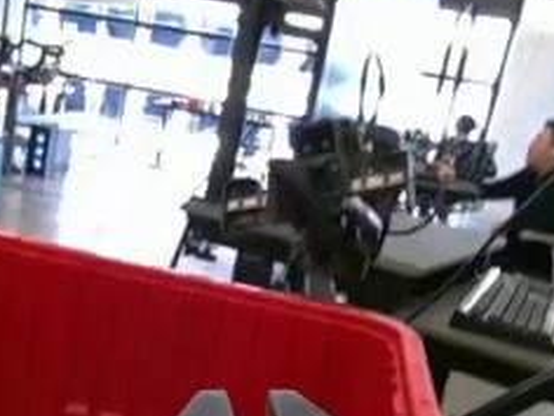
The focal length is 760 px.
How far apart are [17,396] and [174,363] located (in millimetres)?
149

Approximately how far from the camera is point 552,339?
3.579ft

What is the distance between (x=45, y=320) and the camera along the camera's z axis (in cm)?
63.5

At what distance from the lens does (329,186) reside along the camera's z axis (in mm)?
684

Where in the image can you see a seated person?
(543, 182)

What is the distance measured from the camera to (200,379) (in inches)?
24.78

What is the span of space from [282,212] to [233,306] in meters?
0.12

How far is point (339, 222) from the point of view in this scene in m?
0.70

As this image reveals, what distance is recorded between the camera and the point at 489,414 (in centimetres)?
83.5

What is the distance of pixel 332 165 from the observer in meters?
0.69

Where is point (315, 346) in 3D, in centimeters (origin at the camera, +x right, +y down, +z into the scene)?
(3.0, 11.3, 61.7)

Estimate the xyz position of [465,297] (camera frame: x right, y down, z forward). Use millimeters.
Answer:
(301, 148, 1274)

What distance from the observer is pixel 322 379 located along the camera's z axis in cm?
61.7
